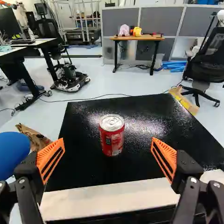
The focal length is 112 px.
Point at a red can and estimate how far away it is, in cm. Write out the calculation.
Location: (112, 137)
Edges: (100, 135), (123, 135)
Size in the image = 123 - 100 = 23 px
Real size ≈ 5.4 cm
Depth = focal length × real size / size in the image = 112 × 5.4 / 23 = 26.3 cm
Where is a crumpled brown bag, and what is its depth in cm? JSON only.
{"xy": [33, 137], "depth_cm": 99.8}
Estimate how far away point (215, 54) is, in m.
1.24
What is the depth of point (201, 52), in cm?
135.6
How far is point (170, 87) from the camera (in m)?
2.09
